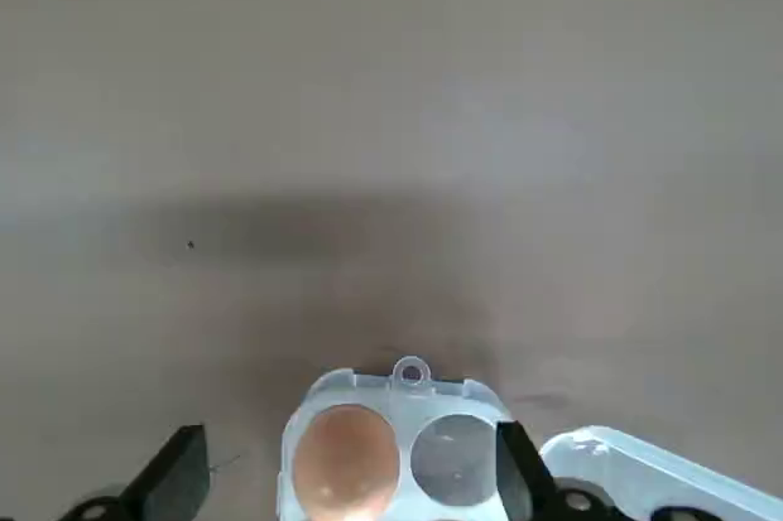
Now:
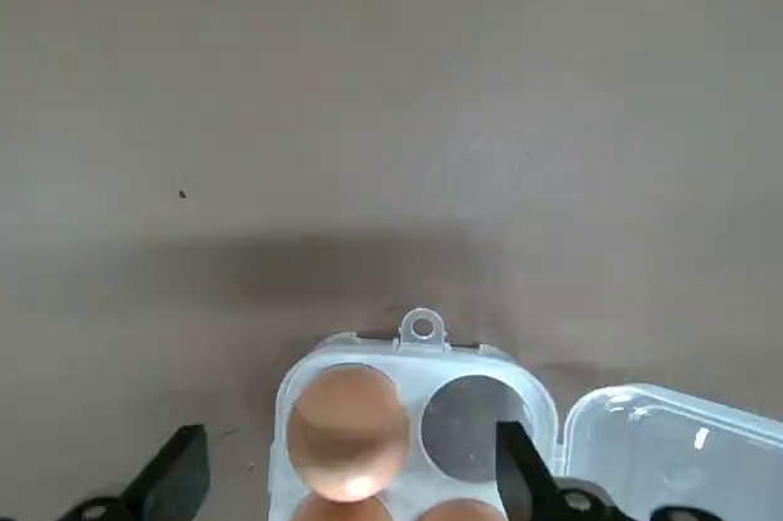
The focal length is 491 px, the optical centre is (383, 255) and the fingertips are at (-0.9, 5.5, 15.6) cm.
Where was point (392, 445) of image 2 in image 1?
[384, 478]
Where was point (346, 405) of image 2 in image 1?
[344, 442]
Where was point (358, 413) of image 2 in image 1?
[354, 449]
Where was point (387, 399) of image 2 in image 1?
[380, 436]
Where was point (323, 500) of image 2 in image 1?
out of view
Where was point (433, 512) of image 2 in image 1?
out of view
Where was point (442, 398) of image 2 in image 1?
[429, 434]
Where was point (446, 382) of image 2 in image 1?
[432, 421]
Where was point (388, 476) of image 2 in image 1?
[381, 506]
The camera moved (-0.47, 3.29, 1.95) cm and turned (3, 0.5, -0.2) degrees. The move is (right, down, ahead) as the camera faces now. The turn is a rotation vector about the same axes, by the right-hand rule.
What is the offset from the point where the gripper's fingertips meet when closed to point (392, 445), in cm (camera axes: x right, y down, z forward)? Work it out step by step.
Same point in image 1: (384, 478)
Lens distortion: small
Corrected for the turn = (384, 478) rotated by (-3, -0.5, 0.2) degrees = (379, 510)
Shift in y = 510 - 445 = 65 px
Pixels from centre = 510 - 255 = 255 px
Depth = (focal length · move down - pixels from centre · move ahead) / shift = (491 · 3.29 - 255 · 1.95) / 65 = (1615.39 - 497.25) / 65 = 1118.14 / 65 = 17.2 cm
Right of the camera = (x - centre x) · depth / focal length = (392 - 383) · 17.2 / 491 = 0.3 cm
Down from the camera = (y - centre y) · depth / focal length = (445 - 255) · 17.2 / 491 = 6.7 cm
Offset = (right, down, depth) - fingertips = (0.3, 6.7, 17.2) - (-0.9, 5.5, 15.6) = (1.2, 1.2, 1.6) cm
Between the fingers? maybe
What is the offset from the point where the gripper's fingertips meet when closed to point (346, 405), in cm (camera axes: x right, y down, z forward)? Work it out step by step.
Same point in image 1: (344, 442)
Lens distortion: small
Corrected for the turn = (344, 442) rotated by (-3, -0.5, 0.2) degrees = (338, 472)
Shift in y = 472 - 405 = 67 px
Pixels from centre = 472 - 255 = 217 px
Depth = (focal length · move down - pixels from centre · move ahead) / shift = (491 · 3.29 - 217 · 1.95) / 67 = (1615.39 - 423.15) / 67 = 1192.24 / 67 = 17.8 cm
Right of the camera = (x - centre x) · depth / focal length = (346 - 383) · 17.8 / 491 = -1.3 cm
Down from the camera = (y - centre y) · depth / focal length = (405 - 255) · 17.8 / 491 = 5.4 cm
Offset = (right, down, depth) - fingertips = (-1.3, 5.4, 17.8) - (-0.9, 5.5, 15.6) = (-0.4, -0.1, 2.2) cm
Between the fingers? no
